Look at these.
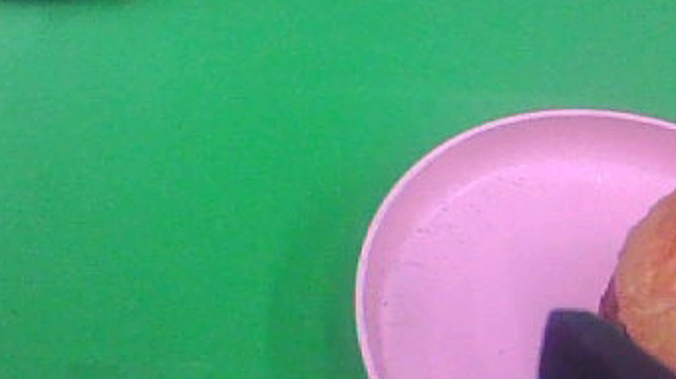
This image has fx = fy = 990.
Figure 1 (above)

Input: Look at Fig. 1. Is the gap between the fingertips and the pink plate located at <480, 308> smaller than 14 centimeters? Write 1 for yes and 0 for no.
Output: 0
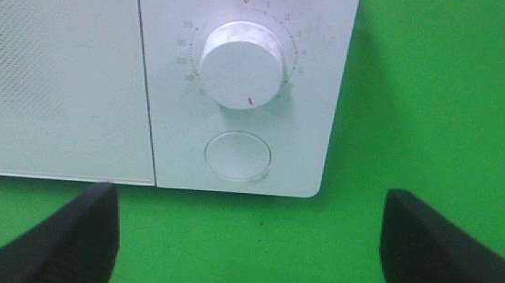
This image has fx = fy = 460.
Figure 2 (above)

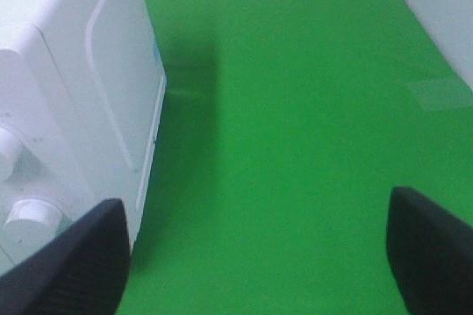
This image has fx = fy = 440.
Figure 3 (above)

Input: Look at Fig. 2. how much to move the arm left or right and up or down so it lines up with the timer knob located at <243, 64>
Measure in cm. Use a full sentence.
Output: In its own frame, the gripper should go toward the timer knob located at <243, 64> by 0.3 centimeters left and 1.6 centimeters up.
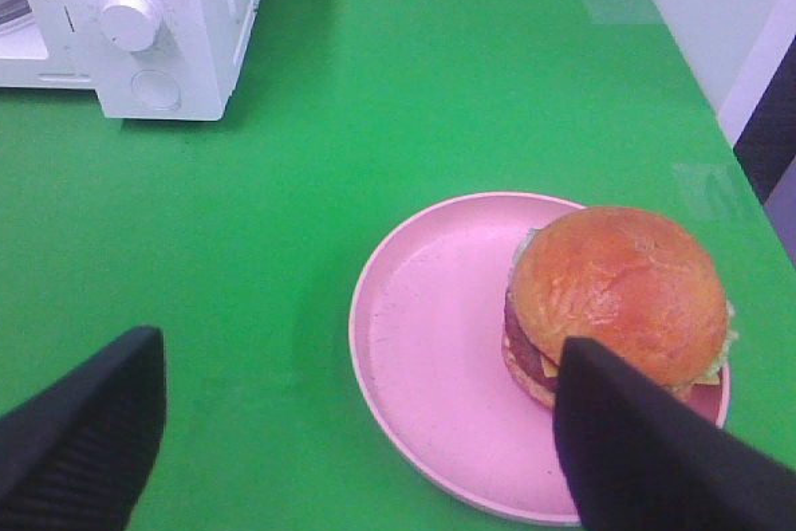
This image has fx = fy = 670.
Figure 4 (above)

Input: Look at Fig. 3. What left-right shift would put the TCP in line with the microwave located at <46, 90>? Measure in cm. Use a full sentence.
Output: To be in line with the microwave located at <46, 90>, the fingertips should slide 12.1 centimeters left.
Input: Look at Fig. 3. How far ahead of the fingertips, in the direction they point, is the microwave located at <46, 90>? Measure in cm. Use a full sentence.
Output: The forward distance from the fingertips along the tool axis to the microwave located at <46, 90> is 15.9 centimeters.
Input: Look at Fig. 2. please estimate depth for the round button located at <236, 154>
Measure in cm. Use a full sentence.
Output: Seen from the camera, the round button located at <236, 154> lies at a depth of 24.3 centimeters.
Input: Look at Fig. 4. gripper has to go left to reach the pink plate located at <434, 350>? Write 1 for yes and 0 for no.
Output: 0
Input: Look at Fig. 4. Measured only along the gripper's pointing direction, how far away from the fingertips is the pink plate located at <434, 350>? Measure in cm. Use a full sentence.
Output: The remaining forward travel before the fingers are even with the pink plate located at <434, 350> is 23.6 centimeters.
